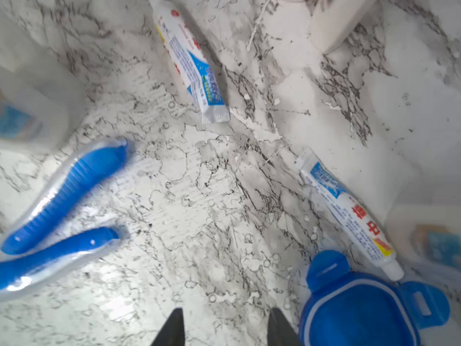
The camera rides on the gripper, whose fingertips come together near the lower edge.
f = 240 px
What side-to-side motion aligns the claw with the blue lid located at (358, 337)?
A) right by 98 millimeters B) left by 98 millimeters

A

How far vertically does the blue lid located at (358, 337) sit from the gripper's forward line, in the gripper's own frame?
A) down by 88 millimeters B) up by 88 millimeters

A

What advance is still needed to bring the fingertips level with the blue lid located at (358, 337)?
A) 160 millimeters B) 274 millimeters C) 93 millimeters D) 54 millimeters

D

